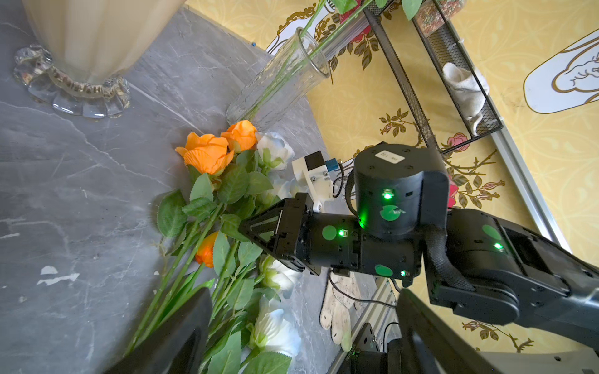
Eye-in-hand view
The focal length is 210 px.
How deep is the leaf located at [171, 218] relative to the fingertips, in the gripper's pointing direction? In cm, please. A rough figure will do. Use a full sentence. In the gripper's forward direction, the gap from the tips to the leaf located at [171, 218] measures 15 cm.
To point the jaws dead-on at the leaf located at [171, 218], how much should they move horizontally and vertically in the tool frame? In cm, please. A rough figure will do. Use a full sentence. The sideways and vertical offset from the gripper's axis to the leaf located at [171, 218] is 16 cm left and 7 cm down.
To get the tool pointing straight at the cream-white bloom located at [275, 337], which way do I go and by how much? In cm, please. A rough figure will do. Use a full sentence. In the plane perpendicular to the gripper's axis, the tool must move to align with the cream-white bloom located at [275, 337] by 3 cm left and 19 cm down.
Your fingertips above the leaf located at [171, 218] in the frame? No.
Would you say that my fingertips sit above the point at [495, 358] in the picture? Yes.
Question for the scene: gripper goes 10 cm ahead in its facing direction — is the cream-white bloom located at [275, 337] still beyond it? No.
